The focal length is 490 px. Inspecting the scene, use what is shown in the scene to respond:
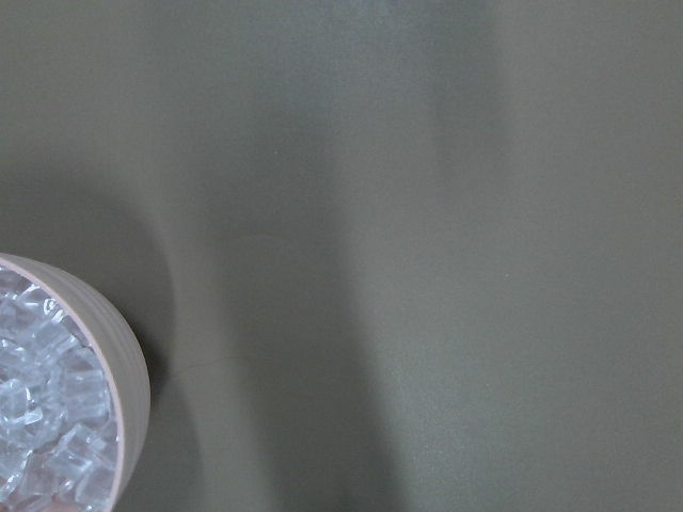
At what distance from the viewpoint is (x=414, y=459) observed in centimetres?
34.7

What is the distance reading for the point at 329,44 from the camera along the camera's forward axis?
327mm

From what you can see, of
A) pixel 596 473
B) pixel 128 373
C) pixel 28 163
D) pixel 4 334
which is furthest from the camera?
pixel 28 163

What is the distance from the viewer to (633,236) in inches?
12.46

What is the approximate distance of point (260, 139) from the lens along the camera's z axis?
0.338m

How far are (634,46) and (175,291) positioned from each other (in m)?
0.344

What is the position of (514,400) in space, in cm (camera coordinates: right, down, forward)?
(11.7, 9.9, 33.5)

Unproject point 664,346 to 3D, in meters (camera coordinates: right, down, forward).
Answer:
(0.210, 0.060, 0.321)

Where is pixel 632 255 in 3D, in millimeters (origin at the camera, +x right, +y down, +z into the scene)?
(187, 1, 318)

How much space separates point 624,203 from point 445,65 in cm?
14.5

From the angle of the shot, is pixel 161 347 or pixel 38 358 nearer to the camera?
pixel 38 358

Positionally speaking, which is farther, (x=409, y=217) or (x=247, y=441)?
(x=247, y=441)

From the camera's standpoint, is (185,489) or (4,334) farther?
(185,489)

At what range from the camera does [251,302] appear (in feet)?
1.147

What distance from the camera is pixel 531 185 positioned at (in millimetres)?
321

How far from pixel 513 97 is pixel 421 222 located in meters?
0.099

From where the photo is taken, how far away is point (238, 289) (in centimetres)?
35.0

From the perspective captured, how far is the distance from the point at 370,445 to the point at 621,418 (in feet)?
0.555

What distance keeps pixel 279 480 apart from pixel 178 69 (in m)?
0.301

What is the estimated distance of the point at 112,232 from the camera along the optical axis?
0.357m

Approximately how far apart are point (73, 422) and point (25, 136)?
208 mm

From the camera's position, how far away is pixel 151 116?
0.345 m

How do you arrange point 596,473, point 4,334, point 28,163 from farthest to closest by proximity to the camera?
point 28,163 → point 596,473 → point 4,334
